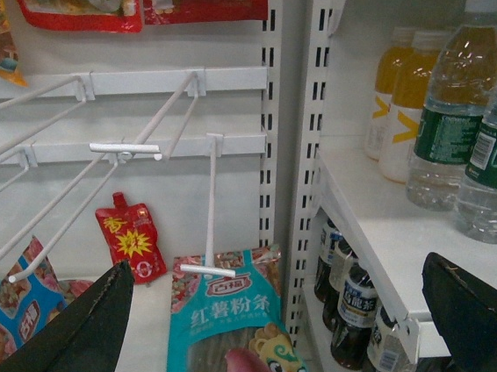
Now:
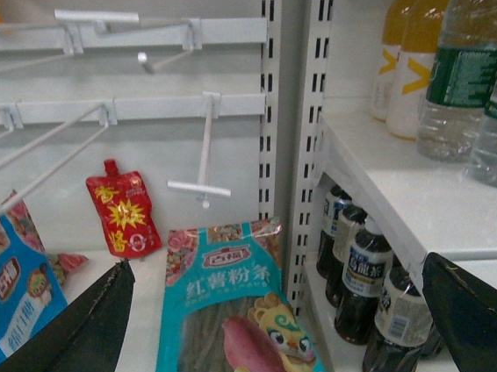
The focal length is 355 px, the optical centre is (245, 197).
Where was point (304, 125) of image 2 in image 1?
[302, 159]
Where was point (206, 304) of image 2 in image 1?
[210, 334]
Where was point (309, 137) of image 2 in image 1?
[307, 171]
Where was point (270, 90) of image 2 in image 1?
[269, 128]
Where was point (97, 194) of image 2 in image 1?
[106, 224]
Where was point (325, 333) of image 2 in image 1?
[321, 357]
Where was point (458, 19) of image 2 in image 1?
[442, 87]
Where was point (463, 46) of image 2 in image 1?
[446, 109]
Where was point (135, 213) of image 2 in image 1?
[142, 242]
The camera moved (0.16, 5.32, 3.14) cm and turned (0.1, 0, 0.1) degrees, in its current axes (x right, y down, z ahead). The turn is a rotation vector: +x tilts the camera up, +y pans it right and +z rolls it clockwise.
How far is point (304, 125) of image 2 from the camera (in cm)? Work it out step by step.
In image 1: (302, 159)
Lens distortion: small
Without the rotation = (302, 159) rotated by (-0.1, 0, -0.1) degrees = (302, 160)
Disparity in y = 160 - 125 = 35 px
Pixels from centre = 160 - 197 = -37 px
Depth = (focal length · move down - pixels from centre · move ahead) / disparity = (355 · 5.32 - (-37) · 3.14) / 35 = (1888.6 - (-116.18)) / 35 = 2004.78 / 35 = 57.3 cm
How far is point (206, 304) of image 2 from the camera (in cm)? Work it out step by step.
In image 1: (210, 334)
Lens distortion: small
Without the rotation = (210, 334) rotated by (-0.1, 0, -0.1) degrees = (210, 335)
Disparity in y = 335 - 304 = 31 px
Pixels from centre = 335 - 197 = 138 px
Depth = (focal length · move down - pixels from centre · move ahead) / disparity = (355 · 5.32 - 138 · 3.14) / 31 = (1888.6 - 433.32) / 31 = 1455.28 / 31 = 46.9 cm
